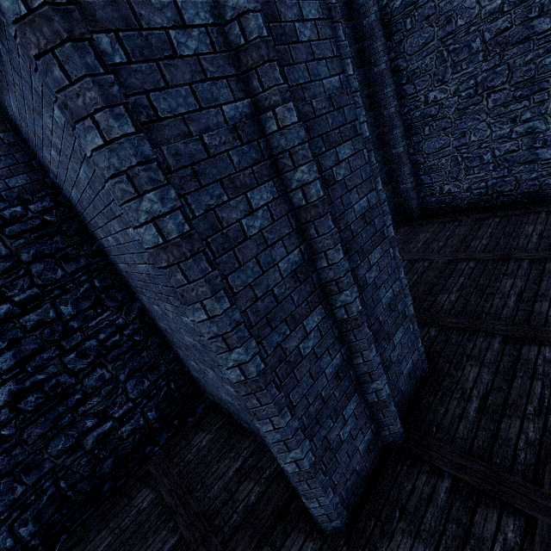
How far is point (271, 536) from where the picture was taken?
3.97m

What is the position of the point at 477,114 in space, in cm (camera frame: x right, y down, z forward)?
(679, -543, 927)

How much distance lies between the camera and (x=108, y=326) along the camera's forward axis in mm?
6098

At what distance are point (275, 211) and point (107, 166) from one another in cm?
145

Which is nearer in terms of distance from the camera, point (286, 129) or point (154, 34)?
point (154, 34)

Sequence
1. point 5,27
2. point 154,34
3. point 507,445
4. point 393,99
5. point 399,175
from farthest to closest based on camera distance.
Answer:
point 399,175, point 393,99, point 507,445, point 5,27, point 154,34

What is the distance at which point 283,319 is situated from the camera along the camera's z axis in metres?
2.88

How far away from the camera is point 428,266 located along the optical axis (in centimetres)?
848

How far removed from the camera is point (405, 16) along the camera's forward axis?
9180 millimetres

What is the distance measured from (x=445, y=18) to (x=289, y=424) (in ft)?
40.3

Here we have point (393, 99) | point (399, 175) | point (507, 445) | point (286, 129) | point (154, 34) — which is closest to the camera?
point (154, 34)

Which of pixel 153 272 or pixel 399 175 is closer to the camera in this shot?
pixel 153 272

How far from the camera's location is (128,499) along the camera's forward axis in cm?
542

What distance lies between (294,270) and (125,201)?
169cm

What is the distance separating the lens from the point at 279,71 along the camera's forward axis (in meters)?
2.53

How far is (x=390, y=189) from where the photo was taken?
1203 centimetres

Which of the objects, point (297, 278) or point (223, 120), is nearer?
point (223, 120)

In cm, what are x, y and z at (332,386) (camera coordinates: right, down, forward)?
(72, 139, 346)

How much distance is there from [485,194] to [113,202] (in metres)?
12.2

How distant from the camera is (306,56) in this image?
9.75 ft

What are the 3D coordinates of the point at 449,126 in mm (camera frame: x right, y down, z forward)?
(6298, -5365, 9953)

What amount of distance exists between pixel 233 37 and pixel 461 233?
9673 mm

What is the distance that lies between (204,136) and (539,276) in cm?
786
